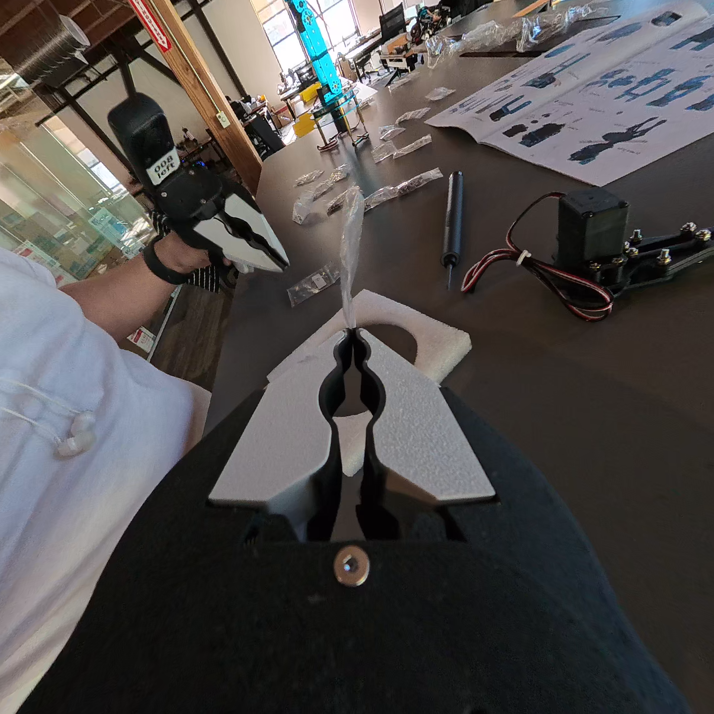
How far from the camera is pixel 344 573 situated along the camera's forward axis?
0.171ft

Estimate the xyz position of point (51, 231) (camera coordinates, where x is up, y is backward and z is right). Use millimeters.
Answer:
(1041, -2493, -2543)

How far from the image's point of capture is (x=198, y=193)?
0.328 meters

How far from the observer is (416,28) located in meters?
3.444

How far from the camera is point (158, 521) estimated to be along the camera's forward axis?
0.060 metres

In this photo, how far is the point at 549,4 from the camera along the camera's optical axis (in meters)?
2.206

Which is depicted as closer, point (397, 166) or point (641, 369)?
point (641, 369)

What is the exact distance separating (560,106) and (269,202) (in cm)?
49.6

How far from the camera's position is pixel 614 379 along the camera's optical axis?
0.511 feet

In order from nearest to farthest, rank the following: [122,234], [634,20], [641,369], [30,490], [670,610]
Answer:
[670,610] → [641,369] → [30,490] → [634,20] → [122,234]

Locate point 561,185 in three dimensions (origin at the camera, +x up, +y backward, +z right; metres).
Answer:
(0.156, -0.272, 0.186)

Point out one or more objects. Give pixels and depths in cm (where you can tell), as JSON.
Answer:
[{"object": "black servo", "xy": [591, 228], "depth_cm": 16.1}, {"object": "clear plastic bag", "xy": [352, 235]}]

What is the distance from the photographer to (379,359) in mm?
110

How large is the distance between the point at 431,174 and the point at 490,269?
0.724 feet

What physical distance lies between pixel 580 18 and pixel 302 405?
0.866m

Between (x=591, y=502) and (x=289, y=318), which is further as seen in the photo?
(x=289, y=318)

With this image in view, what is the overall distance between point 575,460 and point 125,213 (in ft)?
14.898

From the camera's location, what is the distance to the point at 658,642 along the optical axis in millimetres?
101
